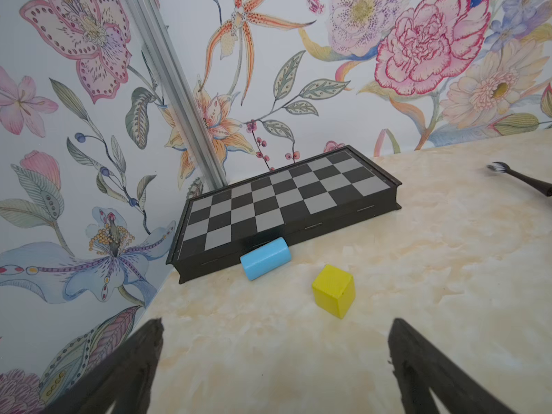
Camera-wise, the spot at pixel column 82, row 254 or the spot at pixel column 130, row 60, which is closer?

spot at pixel column 82, row 254

What is the depth value of the spot at pixel column 141, row 366 in inches?

3.3

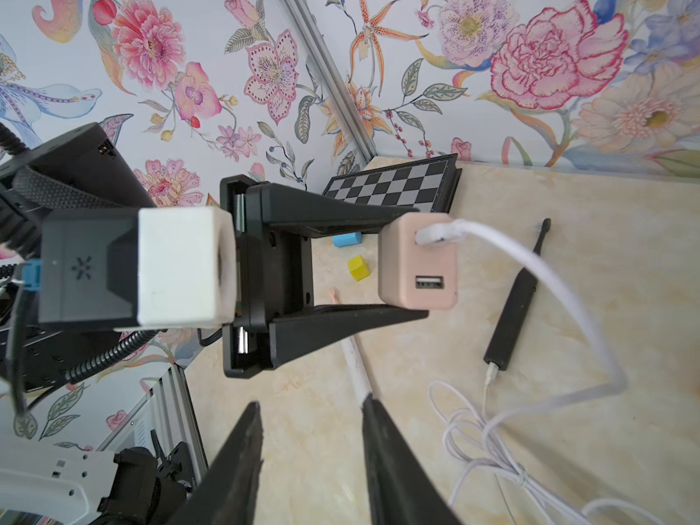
Camera-wise, the spot at pixel column 642, row 360 or the spot at pixel column 338, row 60, which is closer?

spot at pixel column 642, row 360

What is the depth value of the spot at pixel column 135, row 184 in inches?

5.8

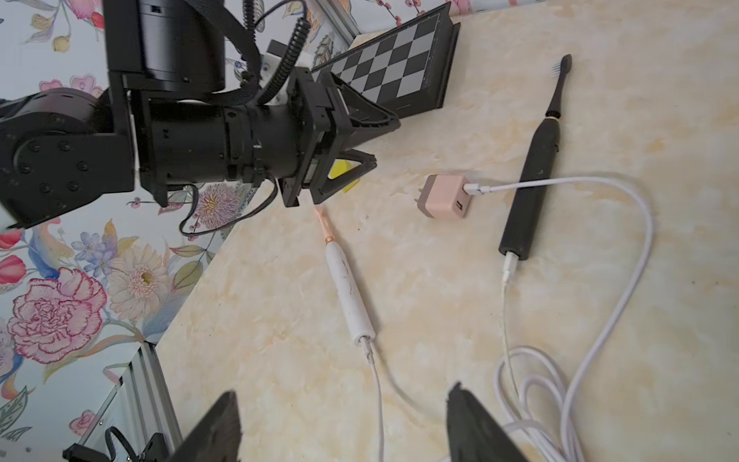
Camera-wise, the spot at pixel column 562, row 314 or the spot at pixel column 463, row 437, which is closer?

spot at pixel column 463, row 437

What is the depth value of the spot at pixel column 55, row 41 in inches?

18.7

